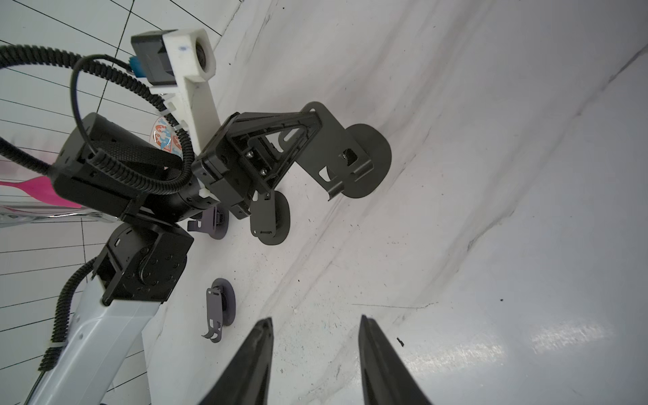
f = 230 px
Query: For the spot at 474,160 and the spot at 174,56, which is farther from the camera?
Result: spot at 474,160
Query: Please determine whether the spot at 433,227 is closer to the camera than the spot at 262,281. Write 1 for yes and 0 for no.
Result: 1
Query: Quick check: how far is the spot at 490,36 from the spot at 474,160? I need it in metres. Leave out the unit.
Result: 0.11
Query: Who is nearer to the camera, the spot at 286,320 or the spot at 283,126?
Result: spot at 283,126
Query: If you measured straight from the spot at 283,126 to the spot at 262,281 with a ruler, what would you get? I need it in metres. Leave out the unit.
Result: 0.27
